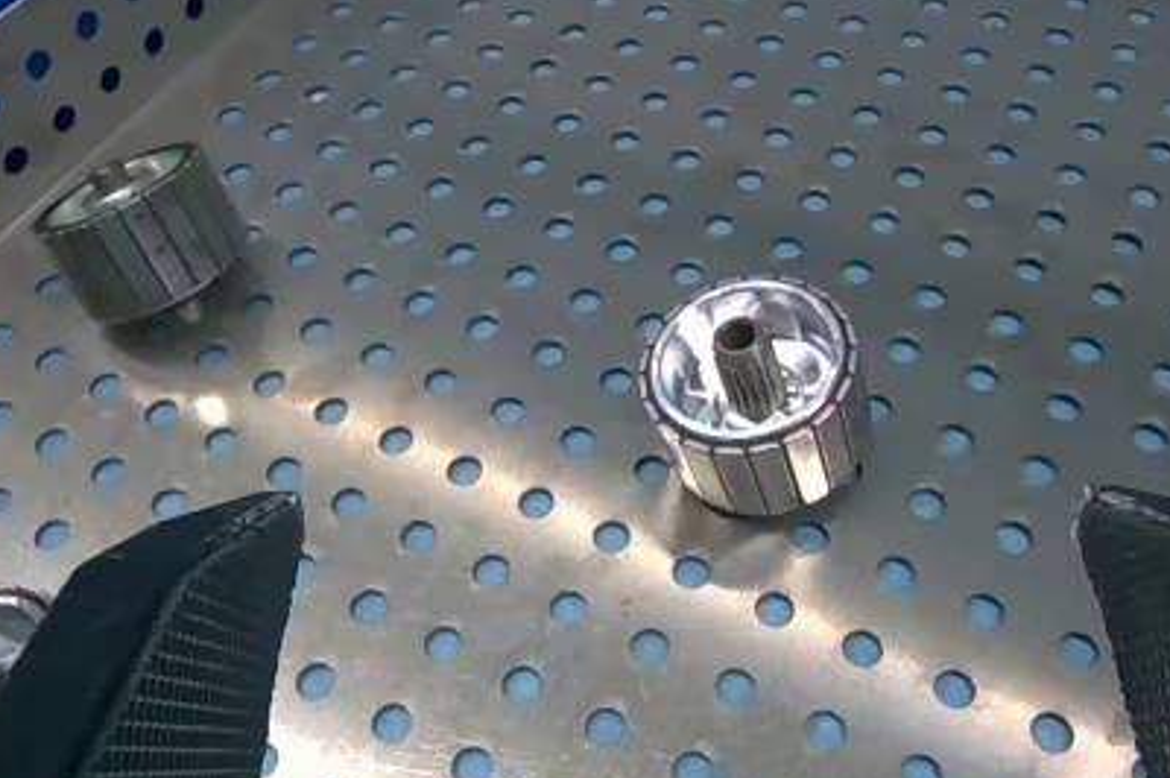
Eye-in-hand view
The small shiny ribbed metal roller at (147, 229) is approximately 3.7cm in width.
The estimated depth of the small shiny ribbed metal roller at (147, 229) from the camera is 23.6cm.
